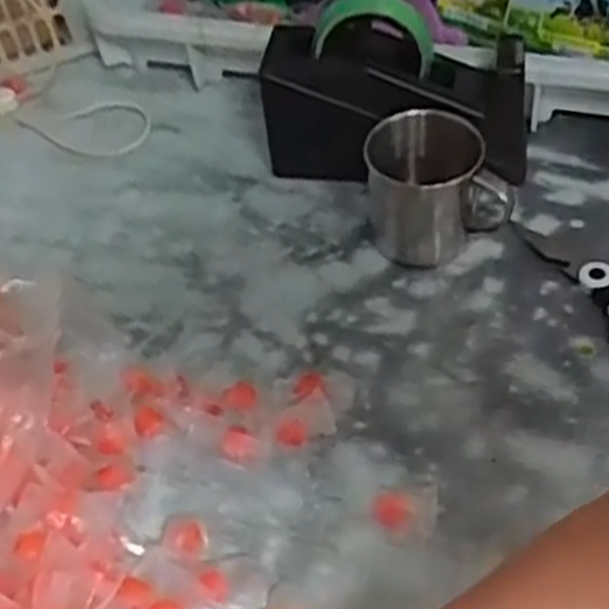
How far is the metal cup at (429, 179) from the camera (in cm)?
65.5
